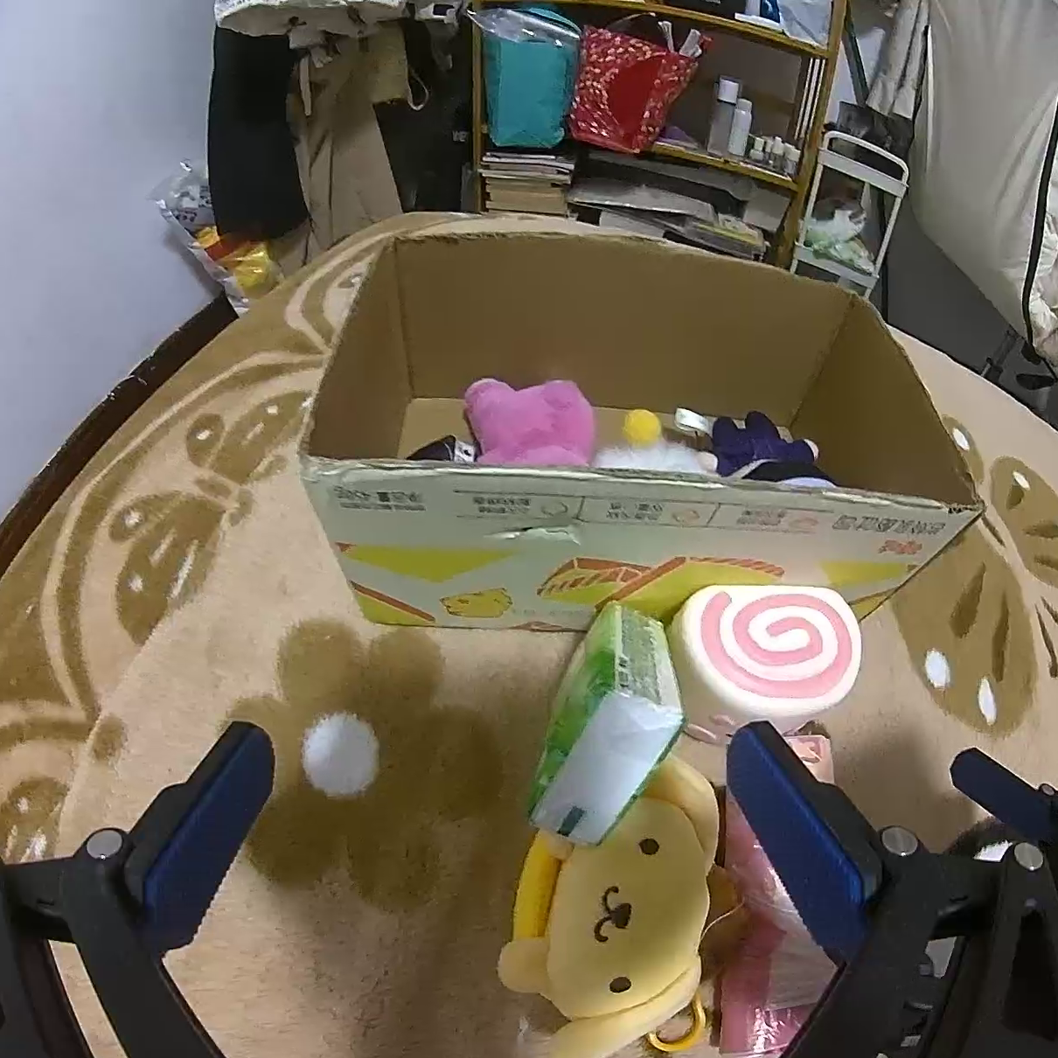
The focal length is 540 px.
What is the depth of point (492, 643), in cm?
23.4
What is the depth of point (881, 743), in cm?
20.7
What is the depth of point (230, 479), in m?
0.29
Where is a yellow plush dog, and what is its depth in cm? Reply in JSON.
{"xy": [608, 921], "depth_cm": 13.9}
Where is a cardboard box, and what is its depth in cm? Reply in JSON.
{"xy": [651, 325], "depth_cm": 24.9}
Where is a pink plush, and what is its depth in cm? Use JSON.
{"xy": [545, 424], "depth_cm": 23.8}
